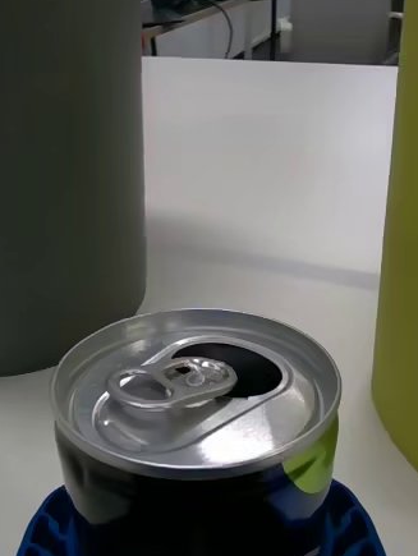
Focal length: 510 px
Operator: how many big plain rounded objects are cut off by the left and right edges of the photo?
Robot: there are two, one on each side.
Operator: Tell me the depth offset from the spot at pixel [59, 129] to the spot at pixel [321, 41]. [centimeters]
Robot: 200.3 cm
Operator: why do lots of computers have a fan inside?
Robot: the fan moves air through to keep the parts from overheating.
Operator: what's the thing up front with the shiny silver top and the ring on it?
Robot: it's a drink can that's been opened.
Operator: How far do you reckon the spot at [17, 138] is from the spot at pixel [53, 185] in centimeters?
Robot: 2.6 cm
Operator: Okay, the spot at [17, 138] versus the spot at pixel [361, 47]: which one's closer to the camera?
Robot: The spot at [17, 138]
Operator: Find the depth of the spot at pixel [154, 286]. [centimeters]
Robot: 33.6 cm
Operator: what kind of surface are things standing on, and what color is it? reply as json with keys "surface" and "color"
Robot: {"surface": "tabletop", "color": "white"}
